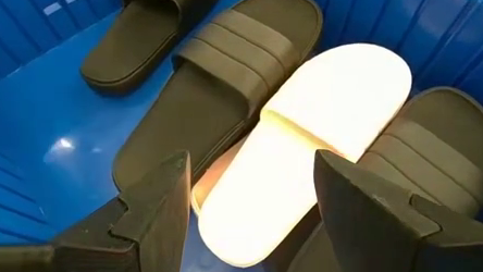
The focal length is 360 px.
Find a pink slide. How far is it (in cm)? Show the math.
Location: (317, 127)
Edges: (209, 248), (384, 49)
Apparent span = √((384 − 209)² + (248 − 49)²) = 265 px
Physical span ≈ 24.9 cm
Depth = focal length × physical span ÷ apparent span = 360 × 24.9 ÷ 265 = 33.8 cm
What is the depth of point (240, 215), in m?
0.322
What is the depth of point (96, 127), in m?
0.437
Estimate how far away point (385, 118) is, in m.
0.310
